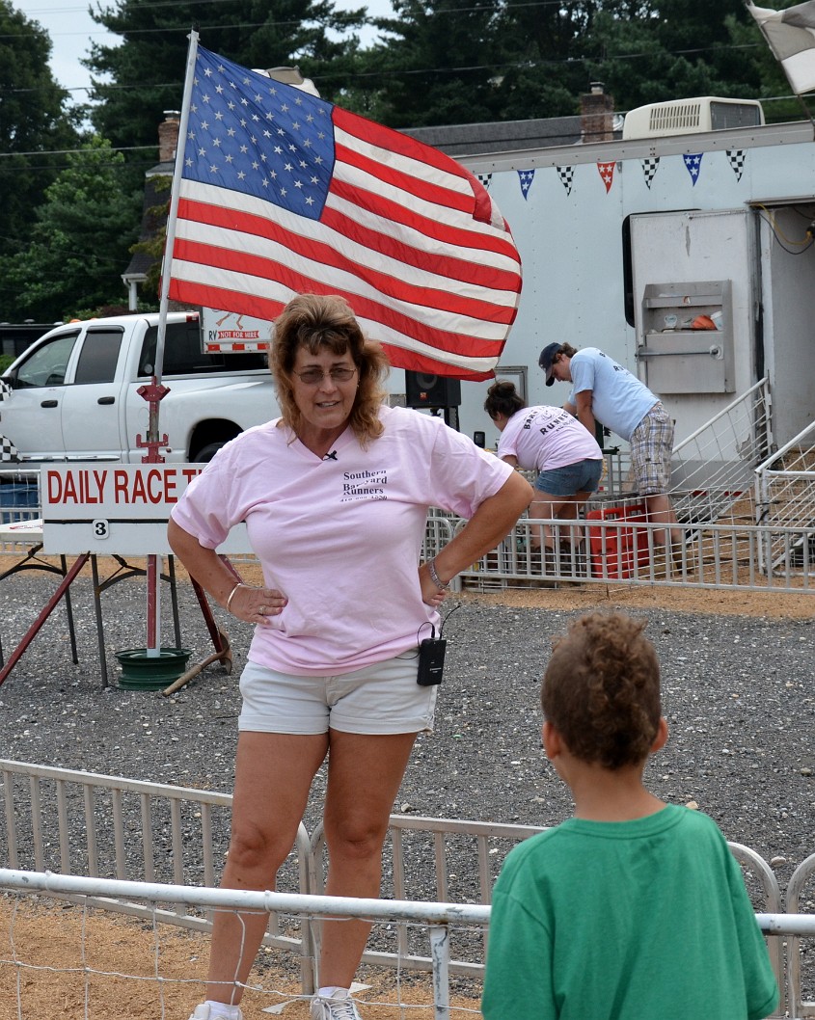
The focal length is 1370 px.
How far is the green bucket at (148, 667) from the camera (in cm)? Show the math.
Edges: (115, 657), (190, 654)
Actual span ≈ 39.4 cm
Span in the image = √((190 - 115)² + (657 - 654)²) = 75 px
Distance = focal length · actual span / span in the image = 1370 · 39.4 / 75 = 719.7 cm
